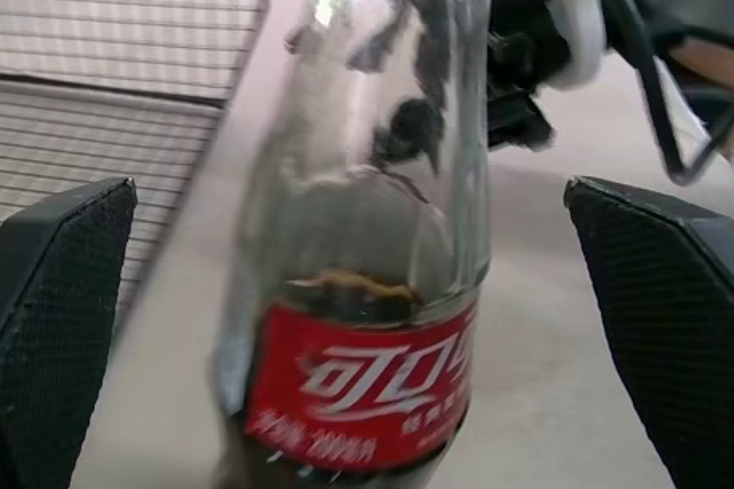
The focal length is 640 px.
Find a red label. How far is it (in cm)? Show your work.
Pixel: (346, 400)
Endpoints: (253, 389), (468, 387)
Apparent size = √((468 − 253)² + (389 − 387)²) = 215 px
Physical size ≈ 3.9 cm
Distance from the camera = focal length × physical size ÷ apparent size = 640 × 3.9 ÷ 215 = 11.6 cm
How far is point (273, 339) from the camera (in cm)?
10.9
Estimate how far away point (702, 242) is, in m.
0.073
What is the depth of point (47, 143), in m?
0.340
